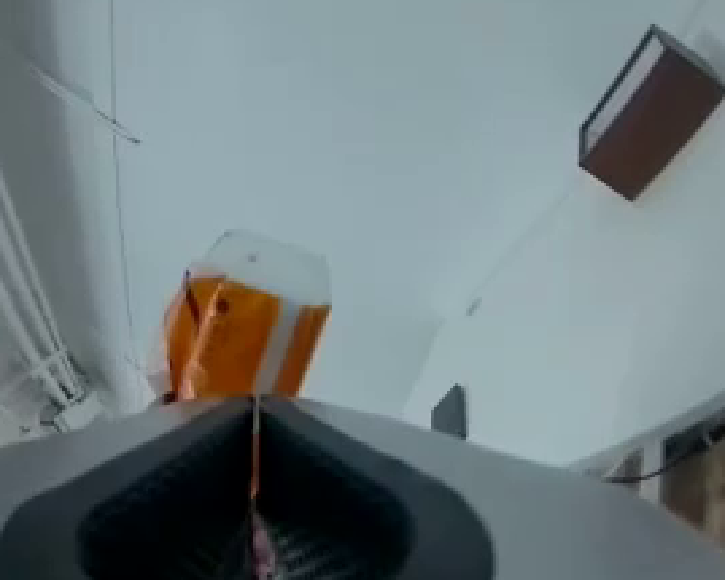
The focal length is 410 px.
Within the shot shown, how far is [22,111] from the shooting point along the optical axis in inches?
63.76

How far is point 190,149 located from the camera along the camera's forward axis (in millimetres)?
1326

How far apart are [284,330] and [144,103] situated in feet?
4.756

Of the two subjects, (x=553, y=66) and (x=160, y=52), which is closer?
(x=553, y=66)

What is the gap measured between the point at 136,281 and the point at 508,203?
2.109 meters

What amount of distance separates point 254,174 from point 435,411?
0.901 metres

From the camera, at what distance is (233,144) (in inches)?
48.47

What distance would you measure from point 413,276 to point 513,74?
2.203 ft

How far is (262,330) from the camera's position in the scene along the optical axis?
0.784 feet

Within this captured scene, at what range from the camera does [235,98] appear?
1.099 m

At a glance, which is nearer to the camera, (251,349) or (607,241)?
(251,349)

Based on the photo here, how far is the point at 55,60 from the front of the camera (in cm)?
127.7

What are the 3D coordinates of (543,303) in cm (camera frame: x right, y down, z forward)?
(32.6, 3.1, 75.2)

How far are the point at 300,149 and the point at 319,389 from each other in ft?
4.219

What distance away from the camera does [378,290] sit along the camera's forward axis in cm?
141.5

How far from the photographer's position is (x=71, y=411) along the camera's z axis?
169.68 inches

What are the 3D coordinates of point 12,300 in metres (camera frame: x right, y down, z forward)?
(-2.428, 0.208, 2.243)

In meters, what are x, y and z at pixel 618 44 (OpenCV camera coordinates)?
(0.531, -0.438, 0.679)

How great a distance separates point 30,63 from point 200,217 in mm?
1240

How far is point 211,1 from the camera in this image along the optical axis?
0.889m

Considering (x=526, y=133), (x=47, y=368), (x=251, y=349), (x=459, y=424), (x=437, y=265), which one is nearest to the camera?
(x=251, y=349)

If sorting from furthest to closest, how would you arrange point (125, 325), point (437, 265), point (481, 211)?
point (125, 325) > point (437, 265) > point (481, 211)

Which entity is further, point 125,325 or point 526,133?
point 125,325
